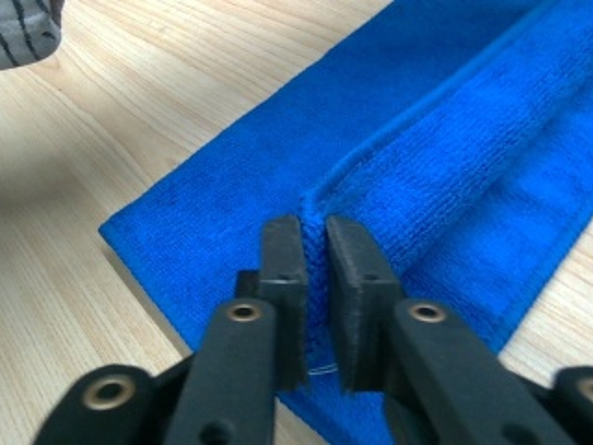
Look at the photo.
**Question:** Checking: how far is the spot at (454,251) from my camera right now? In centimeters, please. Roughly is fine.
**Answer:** Close to 15 centimeters.

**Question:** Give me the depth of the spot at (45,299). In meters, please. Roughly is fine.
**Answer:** The camera is 0.16 meters from the spot at (45,299).

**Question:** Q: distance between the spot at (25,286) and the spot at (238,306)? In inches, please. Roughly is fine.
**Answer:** Best guess: 6 inches.

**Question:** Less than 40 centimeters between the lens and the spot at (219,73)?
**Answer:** yep

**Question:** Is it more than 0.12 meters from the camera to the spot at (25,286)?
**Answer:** yep

